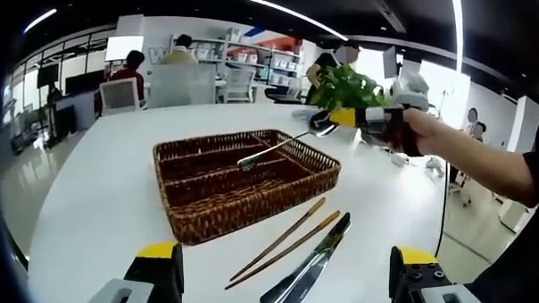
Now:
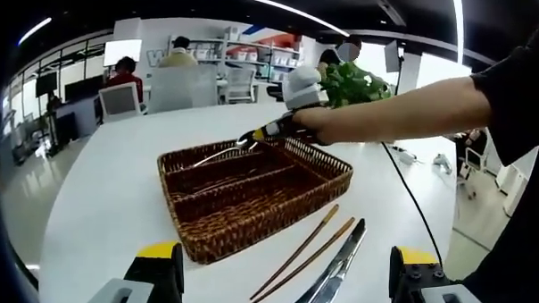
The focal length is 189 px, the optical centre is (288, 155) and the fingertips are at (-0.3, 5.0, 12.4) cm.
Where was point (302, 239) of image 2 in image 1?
[286, 228]
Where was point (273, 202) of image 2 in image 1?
[260, 191]
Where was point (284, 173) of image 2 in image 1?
[273, 166]
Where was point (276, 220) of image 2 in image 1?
[260, 207]
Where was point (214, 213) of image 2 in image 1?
[203, 199]
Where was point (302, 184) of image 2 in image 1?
[290, 177]
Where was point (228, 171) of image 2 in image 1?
[219, 162]
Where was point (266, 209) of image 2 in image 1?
[251, 195]
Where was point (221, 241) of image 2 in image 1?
[206, 222]
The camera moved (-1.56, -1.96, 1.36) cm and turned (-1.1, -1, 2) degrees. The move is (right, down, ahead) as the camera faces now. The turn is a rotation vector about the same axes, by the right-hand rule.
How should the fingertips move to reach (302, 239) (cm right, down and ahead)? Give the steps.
Match in image 1: (286, 228)
Lens distortion: too large to triangulate
Depth by eye ≈ 25.9 cm
Right of the camera ≈ 2.0 cm
Down from the camera ≈ 12.4 cm
From the fingertips = (right, down, depth) − fingertips = (2.0, 12.4, 25.9) − (-0.3, 5.0, 12.4) = (2.3, 7.4, 13.5) cm
Between the fingers? no
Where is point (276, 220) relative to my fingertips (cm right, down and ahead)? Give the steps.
Match in image 1: (260, 207)
Lens distortion: too large to triangulate
Depth by eye ≈ 25.2 cm
Right of the camera ≈ -1.8 cm
Down from the camera ≈ 9.1 cm
From the fingertips = (right, down, depth) − fingertips = (-1.8, 9.1, 25.2) − (-0.3, 5.0, 12.4) = (-1.5, 4.1, 12.8) cm
Between the fingers? no
